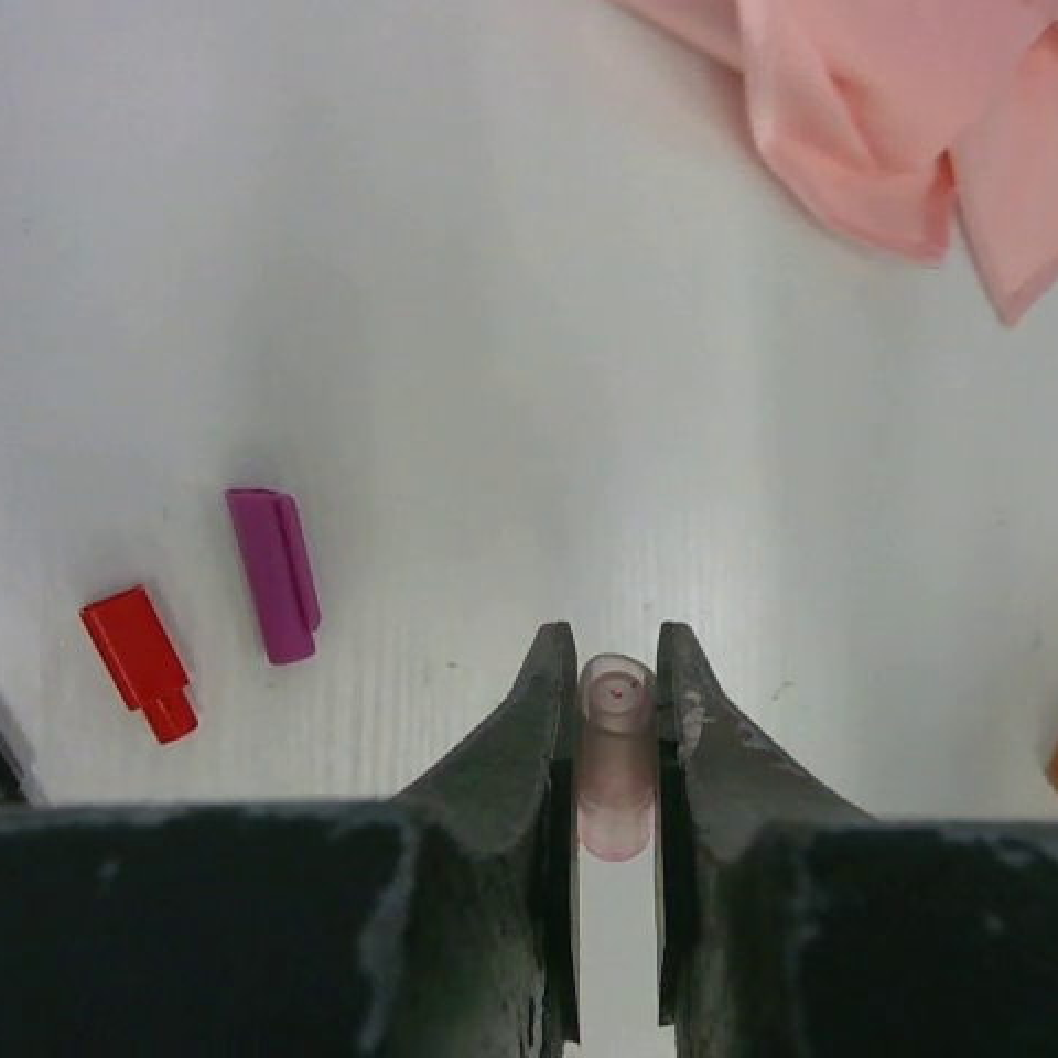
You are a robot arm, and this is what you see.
Measured end to end, the small pink pen cap located at (261,512) is approximately 40 mm.
The real-world distance between the small pink pen cap located at (261,512) and the pink cloth located at (1026,111) is approximately 313 mm.
The nearer to the camera, of the small pink pen cap located at (261,512) and the pink cloth located at (1026,111), is the small pink pen cap.
